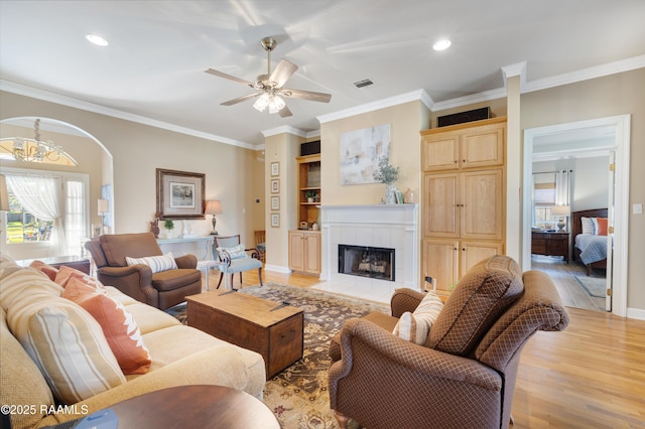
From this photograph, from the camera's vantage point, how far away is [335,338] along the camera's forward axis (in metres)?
1.65

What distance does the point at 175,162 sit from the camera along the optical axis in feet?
17.7

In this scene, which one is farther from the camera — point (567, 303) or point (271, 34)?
point (567, 303)

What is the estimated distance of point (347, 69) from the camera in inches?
128

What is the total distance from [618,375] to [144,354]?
317 cm

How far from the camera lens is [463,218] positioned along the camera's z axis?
3.74 m

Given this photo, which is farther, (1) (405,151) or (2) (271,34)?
(1) (405,151)

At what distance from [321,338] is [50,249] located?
589 centimetres

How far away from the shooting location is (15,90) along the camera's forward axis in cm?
358

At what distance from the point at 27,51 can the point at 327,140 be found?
3739 millimetres

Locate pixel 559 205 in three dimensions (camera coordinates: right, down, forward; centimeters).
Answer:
(585, -21, 681)

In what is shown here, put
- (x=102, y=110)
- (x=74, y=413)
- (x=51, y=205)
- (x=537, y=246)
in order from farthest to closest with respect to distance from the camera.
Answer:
(x=537, y=246)
(x=51, y=205)
(x=102, y=110)
(x=74, y=413)

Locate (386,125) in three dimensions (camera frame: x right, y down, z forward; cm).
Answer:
(99, -138, 426)

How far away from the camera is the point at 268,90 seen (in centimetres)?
267

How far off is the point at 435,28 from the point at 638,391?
3.17 metres

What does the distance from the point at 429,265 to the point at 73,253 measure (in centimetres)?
674

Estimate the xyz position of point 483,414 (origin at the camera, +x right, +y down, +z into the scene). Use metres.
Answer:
(0.68, 0.84, 1.17)

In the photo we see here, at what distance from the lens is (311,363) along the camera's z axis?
220 cm

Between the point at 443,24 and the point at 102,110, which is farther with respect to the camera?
the point at 102,110

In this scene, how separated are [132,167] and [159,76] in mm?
2078

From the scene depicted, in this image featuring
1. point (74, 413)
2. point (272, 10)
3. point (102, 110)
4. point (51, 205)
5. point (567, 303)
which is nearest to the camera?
point (74, 413)

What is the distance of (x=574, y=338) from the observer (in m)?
2.64

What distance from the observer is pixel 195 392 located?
905 millimetres
